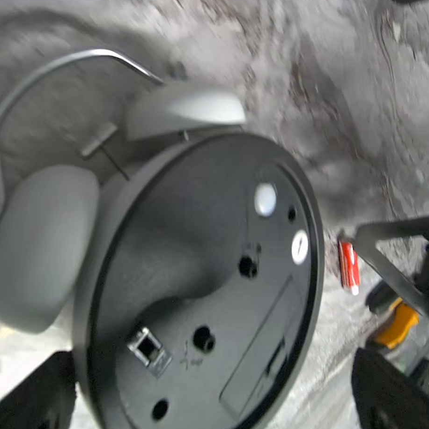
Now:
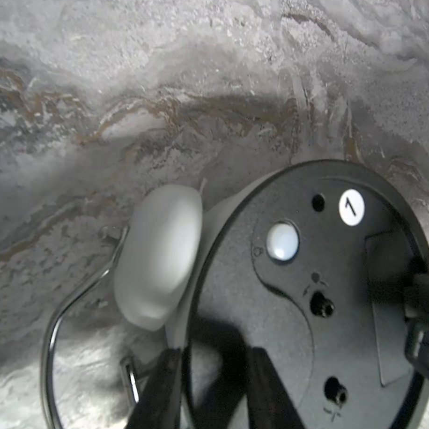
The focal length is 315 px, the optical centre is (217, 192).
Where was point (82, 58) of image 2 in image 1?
out of view
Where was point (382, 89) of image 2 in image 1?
[324, 33]
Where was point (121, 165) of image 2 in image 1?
[103, 1]
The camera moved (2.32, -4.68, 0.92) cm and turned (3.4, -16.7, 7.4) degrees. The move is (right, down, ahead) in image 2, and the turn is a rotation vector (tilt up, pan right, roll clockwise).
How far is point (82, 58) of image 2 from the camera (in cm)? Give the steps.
Same point in image 1: out of view, so can't triangulate
Depth by eye ≈ 11.9 cm
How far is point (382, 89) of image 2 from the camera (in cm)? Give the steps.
Same point in image 1: (324, 33)
Lens distortion: small, but non-square pixels can throw off triangulation
Depth by eye ≈ 18.7 cm
